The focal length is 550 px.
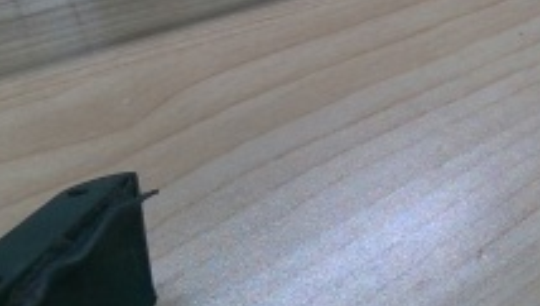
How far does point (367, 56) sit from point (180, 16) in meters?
0.054

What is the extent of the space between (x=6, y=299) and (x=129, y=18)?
0.113 metres

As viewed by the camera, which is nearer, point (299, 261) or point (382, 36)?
point (299, 261)

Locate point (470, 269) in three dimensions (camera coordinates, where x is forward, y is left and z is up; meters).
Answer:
(0.120, -0.046, -0.027)

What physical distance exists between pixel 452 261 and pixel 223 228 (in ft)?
0.174

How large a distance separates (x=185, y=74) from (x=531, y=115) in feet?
0.318

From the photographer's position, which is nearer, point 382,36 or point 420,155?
point 420,155

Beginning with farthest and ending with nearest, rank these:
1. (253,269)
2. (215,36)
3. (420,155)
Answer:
1. (215,36)
2. (420,155)
3. (253,269)

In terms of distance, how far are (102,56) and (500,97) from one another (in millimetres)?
110

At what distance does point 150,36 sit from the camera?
0.522ft

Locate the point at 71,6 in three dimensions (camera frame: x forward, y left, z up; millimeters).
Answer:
(164, 53, 40)

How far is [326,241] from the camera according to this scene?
123mm

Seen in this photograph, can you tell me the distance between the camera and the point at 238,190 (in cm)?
13.0

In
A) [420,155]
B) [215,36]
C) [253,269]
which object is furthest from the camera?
[215,36]

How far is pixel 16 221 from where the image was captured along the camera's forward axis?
0.123 metres

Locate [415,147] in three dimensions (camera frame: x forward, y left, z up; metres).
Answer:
(0.141, -0.038, 0.001)

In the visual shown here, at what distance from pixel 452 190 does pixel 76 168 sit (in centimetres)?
9.0

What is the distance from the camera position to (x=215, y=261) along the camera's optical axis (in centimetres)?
11.9

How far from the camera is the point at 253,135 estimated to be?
14.0 centimetres

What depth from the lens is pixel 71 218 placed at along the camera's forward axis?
79 mm

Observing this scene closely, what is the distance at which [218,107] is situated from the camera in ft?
0.477

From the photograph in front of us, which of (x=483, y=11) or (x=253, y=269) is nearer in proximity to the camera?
(x=253, y=269)

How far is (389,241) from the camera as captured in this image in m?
0.124
